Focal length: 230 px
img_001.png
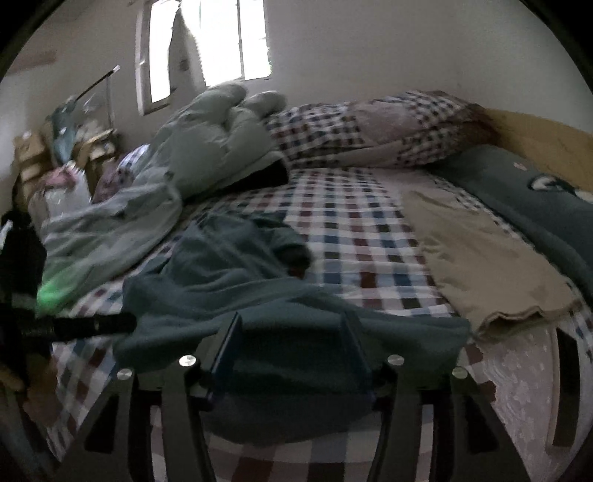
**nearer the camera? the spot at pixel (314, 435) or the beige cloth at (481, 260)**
spot at pixel (314, 435)

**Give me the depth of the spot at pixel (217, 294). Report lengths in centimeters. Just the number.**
17.7

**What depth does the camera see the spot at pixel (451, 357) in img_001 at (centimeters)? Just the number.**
11.3

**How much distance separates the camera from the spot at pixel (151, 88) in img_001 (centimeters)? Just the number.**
102.5

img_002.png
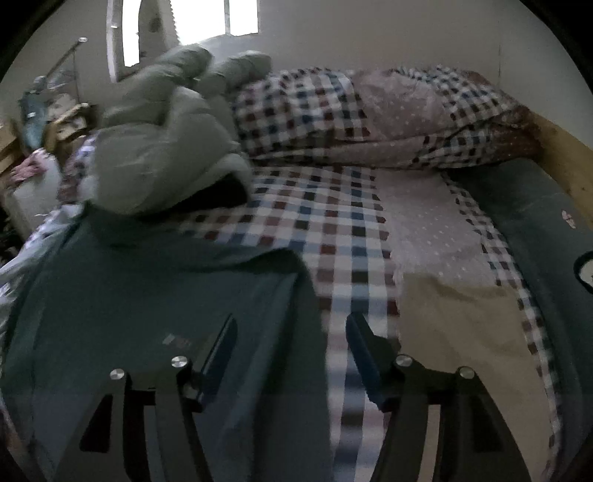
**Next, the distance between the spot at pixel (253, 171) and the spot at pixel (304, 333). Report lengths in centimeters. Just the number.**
41.7

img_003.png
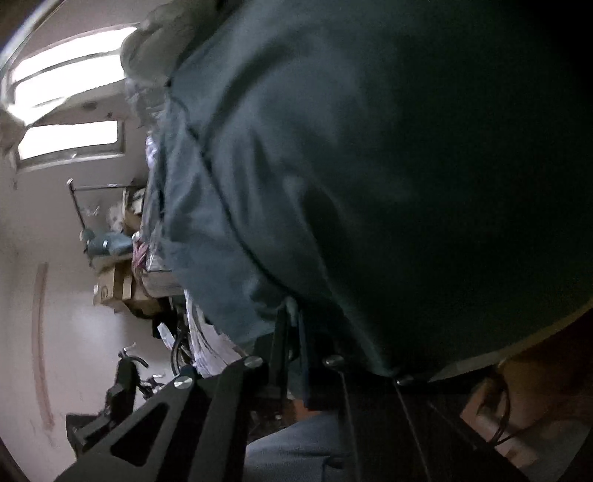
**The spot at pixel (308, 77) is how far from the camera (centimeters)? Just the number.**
6.0

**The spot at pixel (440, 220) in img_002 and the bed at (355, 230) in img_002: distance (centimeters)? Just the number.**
21.9

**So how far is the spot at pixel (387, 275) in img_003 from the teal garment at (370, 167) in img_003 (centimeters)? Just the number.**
3.3

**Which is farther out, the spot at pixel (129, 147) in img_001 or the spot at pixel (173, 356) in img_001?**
spot at pixel (129, 147) in img_001

